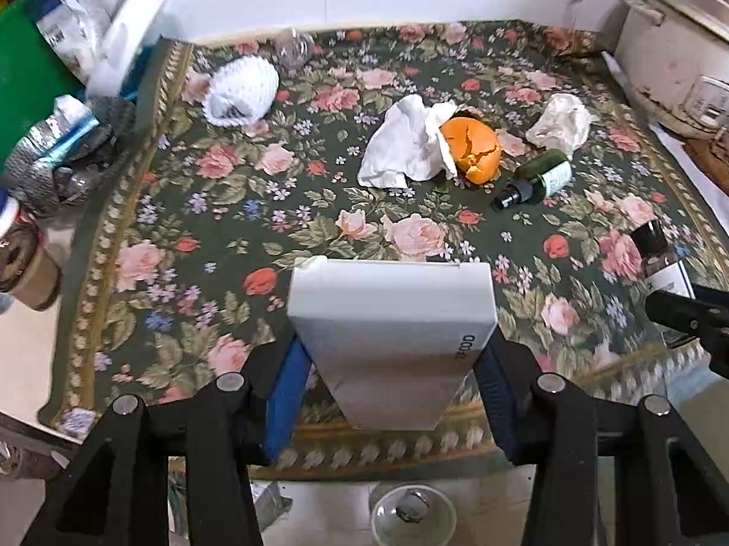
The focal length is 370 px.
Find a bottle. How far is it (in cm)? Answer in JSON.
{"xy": [540, 177], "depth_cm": 31.2}
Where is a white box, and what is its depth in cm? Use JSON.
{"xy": [392, 335], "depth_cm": 10.1}
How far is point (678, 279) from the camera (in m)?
0.163
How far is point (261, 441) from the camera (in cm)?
6.4
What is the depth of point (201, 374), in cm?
22.2
